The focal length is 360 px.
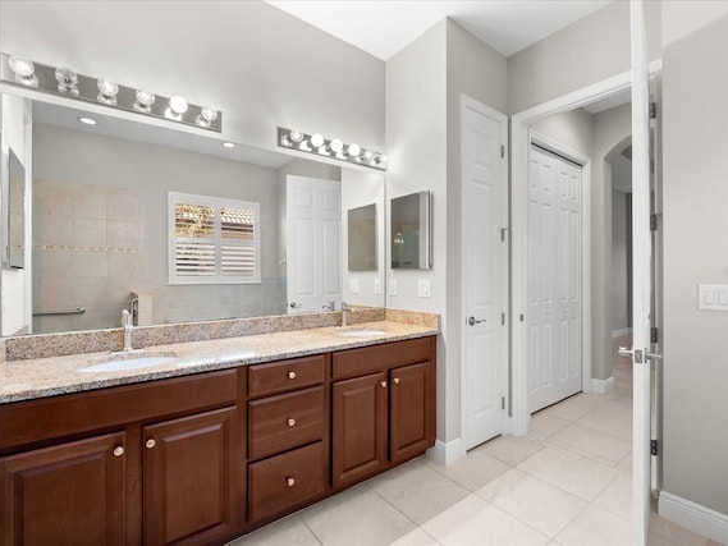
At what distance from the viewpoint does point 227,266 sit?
212cm

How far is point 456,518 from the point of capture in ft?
6.02

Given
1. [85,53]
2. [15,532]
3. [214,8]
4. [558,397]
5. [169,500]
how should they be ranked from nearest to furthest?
1. [15,532]
2. [169,500]
3. [85,53]
4. [214,8]
5. [558,397]

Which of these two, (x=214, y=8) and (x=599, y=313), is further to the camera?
(x=599, y=313)

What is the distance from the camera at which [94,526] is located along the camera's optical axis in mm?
1278

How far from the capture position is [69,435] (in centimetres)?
124

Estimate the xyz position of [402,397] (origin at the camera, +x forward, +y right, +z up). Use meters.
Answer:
(2.22, 0.24, -0.76)

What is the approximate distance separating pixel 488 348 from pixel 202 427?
1947 mm

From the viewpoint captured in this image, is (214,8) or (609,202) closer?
(214,8)

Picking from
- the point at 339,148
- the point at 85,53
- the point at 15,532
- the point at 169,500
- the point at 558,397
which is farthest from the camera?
the point at 558,397

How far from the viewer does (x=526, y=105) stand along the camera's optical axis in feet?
8.85

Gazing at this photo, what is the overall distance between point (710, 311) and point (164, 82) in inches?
116

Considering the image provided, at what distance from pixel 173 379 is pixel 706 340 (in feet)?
7.84

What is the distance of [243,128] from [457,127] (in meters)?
1.38

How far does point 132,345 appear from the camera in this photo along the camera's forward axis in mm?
1789

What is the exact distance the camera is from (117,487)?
1.32 metres

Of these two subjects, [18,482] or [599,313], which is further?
[599,313]

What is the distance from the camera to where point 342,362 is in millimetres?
1946

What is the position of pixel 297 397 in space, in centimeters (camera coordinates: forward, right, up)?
(178, -33, -61)

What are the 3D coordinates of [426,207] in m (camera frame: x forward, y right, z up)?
(2.47, 0.43, 0.44)

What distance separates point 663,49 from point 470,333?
6.12ft

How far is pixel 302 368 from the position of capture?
1797 millimetres

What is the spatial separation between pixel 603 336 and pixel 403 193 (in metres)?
2.66
